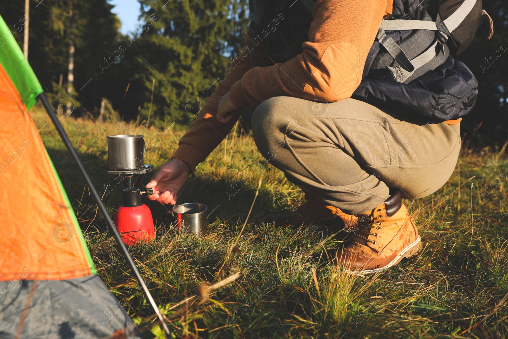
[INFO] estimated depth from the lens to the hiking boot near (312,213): 1.253 meters
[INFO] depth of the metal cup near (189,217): 1.155 meters
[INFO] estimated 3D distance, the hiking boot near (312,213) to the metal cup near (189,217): 0.392 meters
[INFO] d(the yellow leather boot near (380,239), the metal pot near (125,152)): 0.752 meters
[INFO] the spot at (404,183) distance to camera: 1.097 meters
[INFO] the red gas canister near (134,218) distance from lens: 1.078 meters
